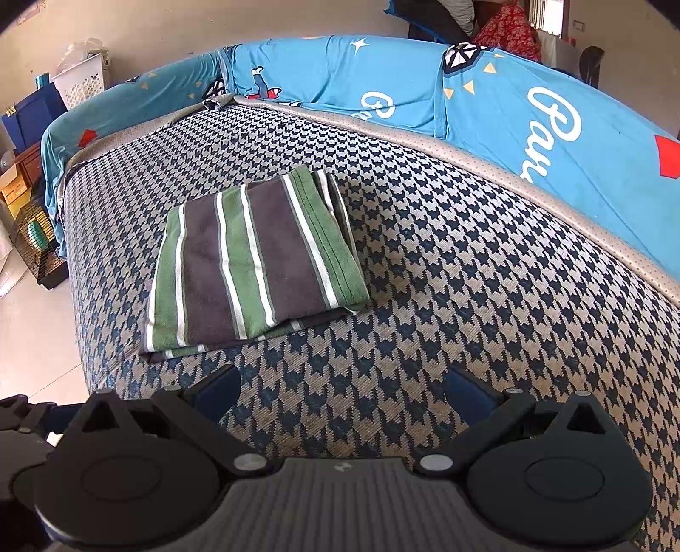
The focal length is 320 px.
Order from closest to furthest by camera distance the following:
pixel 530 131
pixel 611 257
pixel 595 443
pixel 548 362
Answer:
pixel 595 443 < pixel 548 362 < pixel 611 257 < pixel 530 131

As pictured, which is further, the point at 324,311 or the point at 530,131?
the point at 530,131

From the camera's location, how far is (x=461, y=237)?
0.983ft

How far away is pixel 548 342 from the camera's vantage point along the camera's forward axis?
0.218 meters

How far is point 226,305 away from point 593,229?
415mm

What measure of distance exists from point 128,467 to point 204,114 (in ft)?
2.829

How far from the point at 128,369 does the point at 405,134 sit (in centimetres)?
47.5

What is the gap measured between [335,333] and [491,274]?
0.152 meters

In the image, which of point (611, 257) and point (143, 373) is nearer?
point (143, 373)

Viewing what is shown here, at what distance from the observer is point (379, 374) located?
0.218 m

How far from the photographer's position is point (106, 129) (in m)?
0.570

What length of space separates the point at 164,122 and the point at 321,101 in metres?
0.434

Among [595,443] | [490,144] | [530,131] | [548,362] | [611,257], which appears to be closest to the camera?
[595,443]

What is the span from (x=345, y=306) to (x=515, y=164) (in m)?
0.324

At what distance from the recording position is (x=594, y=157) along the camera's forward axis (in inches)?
10.83

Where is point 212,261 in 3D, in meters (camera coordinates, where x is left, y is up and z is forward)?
(0.118, 0.031, 0.270)

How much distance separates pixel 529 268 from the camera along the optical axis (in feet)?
0.878

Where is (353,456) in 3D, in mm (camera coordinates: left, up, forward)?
(-7, -100, 179)

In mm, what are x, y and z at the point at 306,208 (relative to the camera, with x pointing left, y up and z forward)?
(33, 81, 287)

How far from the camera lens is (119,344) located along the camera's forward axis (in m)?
0.238

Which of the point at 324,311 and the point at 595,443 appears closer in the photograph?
the point at 595,443

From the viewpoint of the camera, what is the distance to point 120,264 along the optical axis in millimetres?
312

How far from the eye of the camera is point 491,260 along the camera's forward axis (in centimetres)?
27.9
